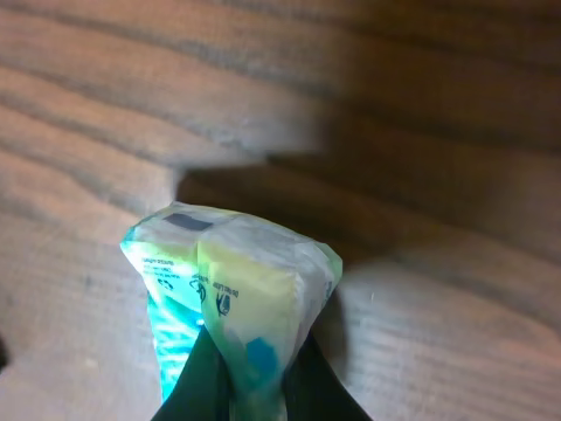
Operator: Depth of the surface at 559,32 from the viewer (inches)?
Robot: approximately 3.1 in
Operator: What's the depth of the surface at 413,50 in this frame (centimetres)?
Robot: approximately 8.3 cm
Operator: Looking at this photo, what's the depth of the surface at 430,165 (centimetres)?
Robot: approximately 9.1 cm
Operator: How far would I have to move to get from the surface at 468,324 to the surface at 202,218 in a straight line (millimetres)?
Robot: approximately 74 mm
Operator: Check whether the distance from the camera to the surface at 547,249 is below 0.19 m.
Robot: yes
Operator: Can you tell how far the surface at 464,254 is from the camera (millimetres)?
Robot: approximately 97 mm
